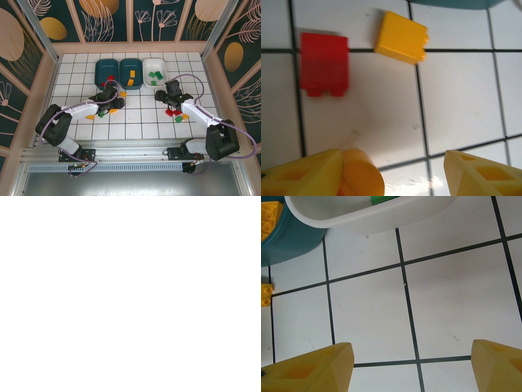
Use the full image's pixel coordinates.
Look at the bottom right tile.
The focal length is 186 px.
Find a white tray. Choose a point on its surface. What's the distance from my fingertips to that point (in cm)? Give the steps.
Where the fingertips would meet: at (411, 351), depth ~ 9.3 cm
White tray: at (417, 200), depth ~ 13.1 cm
Forward = object depth - fingertip depth = 13.1 - 9.3 = 3.8 cm
Right of the fingertips ~ 0.5 cm
Down from the fingertips ~ -9.2 cm
Distance = sqrt(forward**2 + right**2 + down**2) = sqrt(3.8**2 + 0.5**2 + (-9.2)**2) = 10.0 cm
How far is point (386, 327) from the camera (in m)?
0.197
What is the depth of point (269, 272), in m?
0.262
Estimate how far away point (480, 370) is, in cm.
8.2
